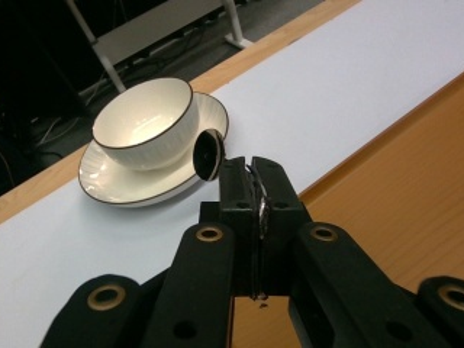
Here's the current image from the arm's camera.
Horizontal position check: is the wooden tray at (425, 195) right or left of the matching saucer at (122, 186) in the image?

right

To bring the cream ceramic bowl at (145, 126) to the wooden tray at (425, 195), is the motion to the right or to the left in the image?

right

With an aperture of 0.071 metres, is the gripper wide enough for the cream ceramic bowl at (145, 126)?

no

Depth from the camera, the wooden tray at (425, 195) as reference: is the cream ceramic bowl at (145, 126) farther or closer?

farther

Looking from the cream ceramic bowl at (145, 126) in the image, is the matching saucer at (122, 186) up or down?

down

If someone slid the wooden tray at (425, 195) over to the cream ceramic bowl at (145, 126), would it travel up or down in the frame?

up

